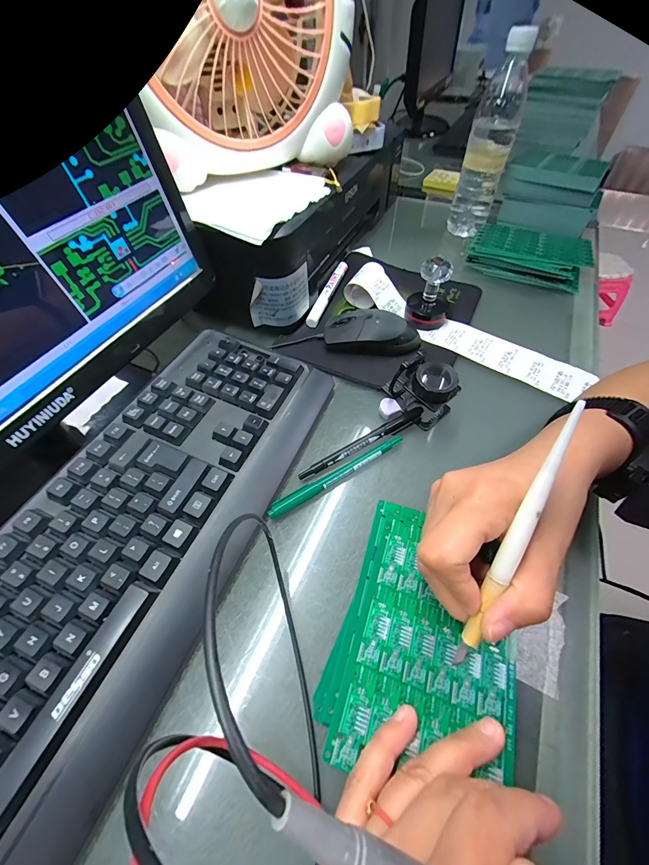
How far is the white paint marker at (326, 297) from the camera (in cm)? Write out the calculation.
Edge pixels: (344, 261), (308, 327)
True size parallel to the image plane ≈ 10.5 cm
Apparent size = √((344 − 308)² + (327 − 261)²) = 75 px
Focal length ≈ 330 px
Depth = focal length × true size / apparent size = 330 × 10.5 / 75 = 46.2 cm
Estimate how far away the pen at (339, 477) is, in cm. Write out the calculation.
Edge pixels: (268, 515), (402, 437)
True size parallel to the image plane ≈ 14.0 cm
Apparent size = √((402 − 268)² + (515 − 437)²) = 155 px
Depth = focal length × true size / apparent size = 330 × 14.0 / 155 = 29.8 cm
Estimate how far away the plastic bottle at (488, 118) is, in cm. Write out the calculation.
Edge pixels: (527, 25), (459, 238)
True size parallel to the image plane ≈ 32.3 cm
Apparent size = √((527 − 459)² + (238 − 25)²) = 224 px
Depth = focal length × true size / apparent size = 330 × 32.3 / 224 = 47.6 cm
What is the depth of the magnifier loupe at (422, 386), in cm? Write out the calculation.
Edge pixels: (399, 365), (449, 411)
True size parallel to the image plane ≈ 6.6 cm
Apparent size = √((449 − 399)² + (411 − 365)²) = 68 px
Depth = focal length × true size / apparent size = 330 × 6.6 / 68 = 32.0 cm
